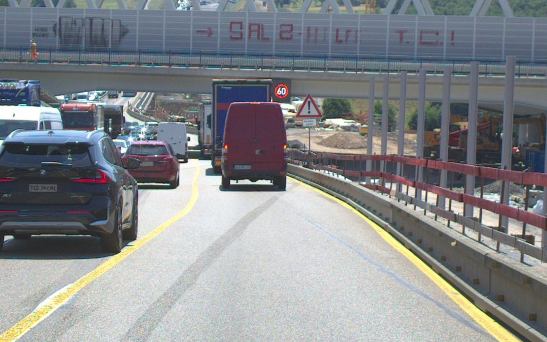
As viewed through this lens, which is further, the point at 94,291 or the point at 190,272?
the point at 190,272

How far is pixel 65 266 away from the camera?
1833 cm

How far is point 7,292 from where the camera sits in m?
15.0

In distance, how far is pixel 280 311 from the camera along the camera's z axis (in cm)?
1379

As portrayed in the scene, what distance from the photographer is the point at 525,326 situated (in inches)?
485

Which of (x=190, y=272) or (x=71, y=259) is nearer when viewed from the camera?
(x=190, y=272)

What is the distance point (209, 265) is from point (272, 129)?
28.0 meters

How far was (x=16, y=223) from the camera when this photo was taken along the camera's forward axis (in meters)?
19.2

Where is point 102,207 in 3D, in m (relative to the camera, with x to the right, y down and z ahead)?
(-2.12, 0.45, 19.48)

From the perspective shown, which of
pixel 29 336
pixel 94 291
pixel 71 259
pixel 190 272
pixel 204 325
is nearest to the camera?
pixel 29 336

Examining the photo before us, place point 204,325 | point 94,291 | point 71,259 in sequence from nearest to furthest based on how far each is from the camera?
point 204,325, point 94,291, point 71,259

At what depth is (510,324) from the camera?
1310cm

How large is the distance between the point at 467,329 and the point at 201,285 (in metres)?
4.08

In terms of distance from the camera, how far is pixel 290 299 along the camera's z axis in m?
14.8

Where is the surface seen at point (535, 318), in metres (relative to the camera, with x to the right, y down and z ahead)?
(2.05, 1.15, 12.36)

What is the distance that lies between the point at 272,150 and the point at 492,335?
113 ft

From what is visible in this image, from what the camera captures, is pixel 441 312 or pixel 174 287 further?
pixel 174 287

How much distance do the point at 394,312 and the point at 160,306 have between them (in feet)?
6.85

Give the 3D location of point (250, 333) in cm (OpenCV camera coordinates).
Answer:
(-18, 125, 1220)

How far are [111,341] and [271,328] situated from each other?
1.50 meters

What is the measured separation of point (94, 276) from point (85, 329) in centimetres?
463

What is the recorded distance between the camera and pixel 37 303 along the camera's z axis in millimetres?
14212

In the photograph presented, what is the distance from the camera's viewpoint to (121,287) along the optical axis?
51.8 ft
